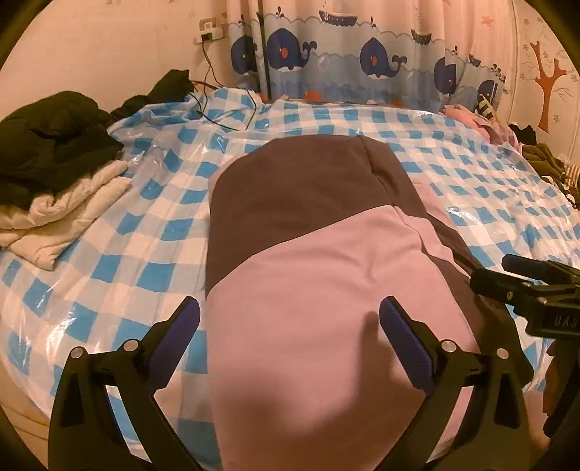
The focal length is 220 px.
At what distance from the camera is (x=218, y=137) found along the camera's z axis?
23.56 inches

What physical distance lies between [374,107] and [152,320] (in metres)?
0.944

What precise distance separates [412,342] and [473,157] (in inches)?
38.17

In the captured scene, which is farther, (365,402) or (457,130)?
(457,130)

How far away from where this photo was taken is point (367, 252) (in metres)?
0.139

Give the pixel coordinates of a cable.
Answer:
(222, 125)

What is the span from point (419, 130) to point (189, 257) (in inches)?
33.34

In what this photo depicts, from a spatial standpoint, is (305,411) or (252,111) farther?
(252,111)

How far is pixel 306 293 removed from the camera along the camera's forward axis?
13.5 cm

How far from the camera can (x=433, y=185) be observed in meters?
0.474

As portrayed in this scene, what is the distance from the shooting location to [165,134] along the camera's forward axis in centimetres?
50.7

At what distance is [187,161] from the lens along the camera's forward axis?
1.782ft

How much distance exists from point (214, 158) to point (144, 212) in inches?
10.36

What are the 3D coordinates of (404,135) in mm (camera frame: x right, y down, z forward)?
(409, -358, 657)

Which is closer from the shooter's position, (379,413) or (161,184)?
(379,413)

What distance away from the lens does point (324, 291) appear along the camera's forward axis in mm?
133

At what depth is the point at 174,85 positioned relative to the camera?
0.547 m

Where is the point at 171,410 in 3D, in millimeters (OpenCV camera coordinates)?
(-125, 185, 158)
